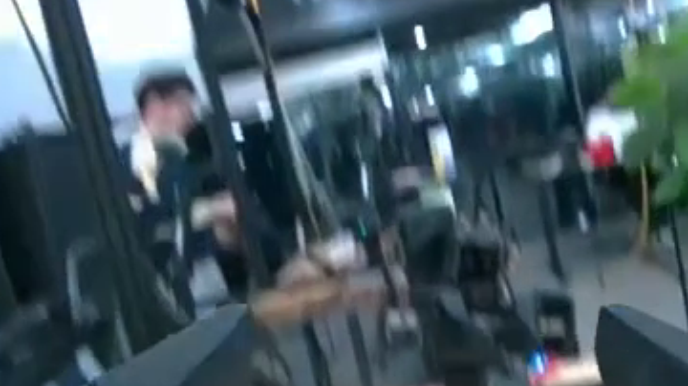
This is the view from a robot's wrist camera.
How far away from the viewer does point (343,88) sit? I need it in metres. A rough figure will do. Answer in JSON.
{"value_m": 3.59}
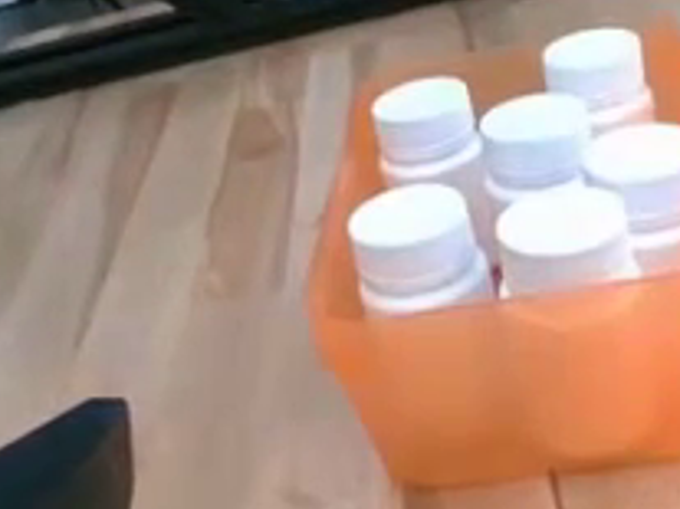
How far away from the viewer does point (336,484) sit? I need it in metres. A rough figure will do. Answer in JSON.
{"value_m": 0.33}
